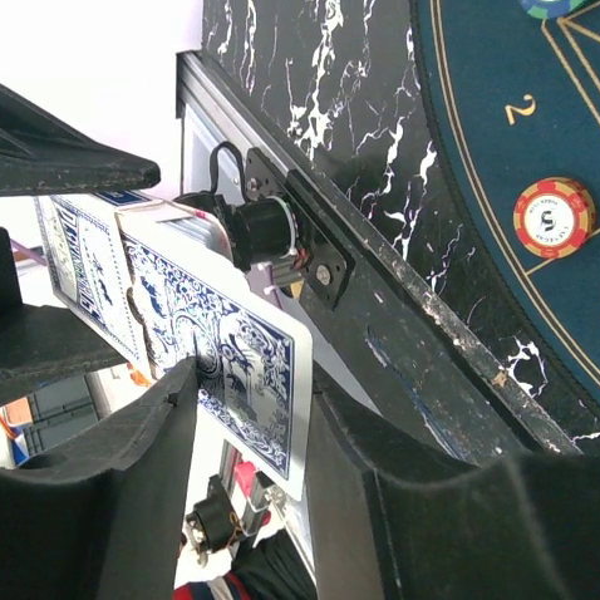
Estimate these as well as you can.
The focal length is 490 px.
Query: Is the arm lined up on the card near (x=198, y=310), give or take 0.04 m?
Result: Yes.
